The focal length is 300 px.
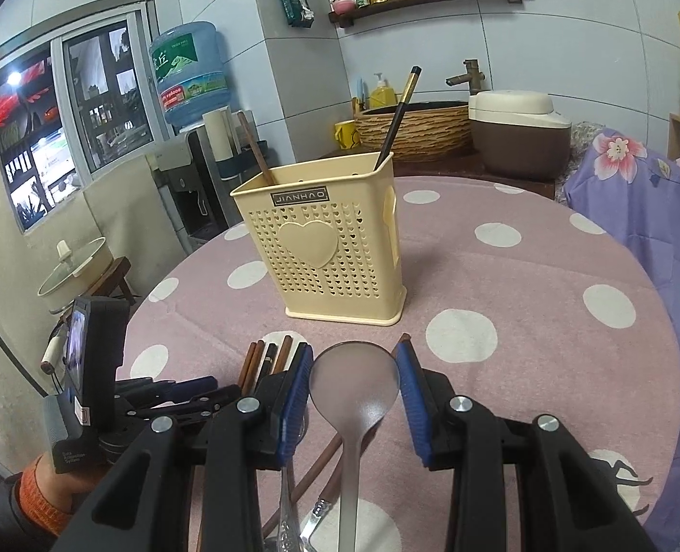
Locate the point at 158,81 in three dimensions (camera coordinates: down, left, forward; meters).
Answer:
(-0.680, 0.654, 0.729)

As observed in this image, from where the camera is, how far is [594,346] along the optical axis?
0.19 m

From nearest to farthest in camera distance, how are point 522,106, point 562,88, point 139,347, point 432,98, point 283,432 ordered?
point 283,432
point 139,347
point 522,106
point 562,88
point 432,98

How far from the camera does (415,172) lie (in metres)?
0.66

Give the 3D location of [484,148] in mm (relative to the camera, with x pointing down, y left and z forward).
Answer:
(-275, -305, 538)

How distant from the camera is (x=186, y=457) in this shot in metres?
0.06

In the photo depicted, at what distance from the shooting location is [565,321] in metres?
0.23

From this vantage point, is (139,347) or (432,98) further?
(432,98)

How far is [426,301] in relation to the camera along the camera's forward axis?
304mm

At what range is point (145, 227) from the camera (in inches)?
39.29

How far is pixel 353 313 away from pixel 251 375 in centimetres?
12.1

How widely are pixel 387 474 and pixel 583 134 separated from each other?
858mm

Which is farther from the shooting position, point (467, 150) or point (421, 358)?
point (467, 150)

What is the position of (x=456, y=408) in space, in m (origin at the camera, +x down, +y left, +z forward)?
(0.037, -0.032, 0.071)

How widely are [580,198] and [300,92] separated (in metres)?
0.91

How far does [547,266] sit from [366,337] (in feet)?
0.77

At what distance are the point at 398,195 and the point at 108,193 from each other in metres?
1.05

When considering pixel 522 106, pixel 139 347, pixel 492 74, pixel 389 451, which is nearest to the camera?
pixel 389 451

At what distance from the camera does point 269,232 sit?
0.27m

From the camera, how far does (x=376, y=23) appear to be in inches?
32.35

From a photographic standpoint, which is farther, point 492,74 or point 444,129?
point 492,74

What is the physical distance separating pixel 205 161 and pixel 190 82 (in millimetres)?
295

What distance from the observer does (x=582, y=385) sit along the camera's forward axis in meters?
0.17
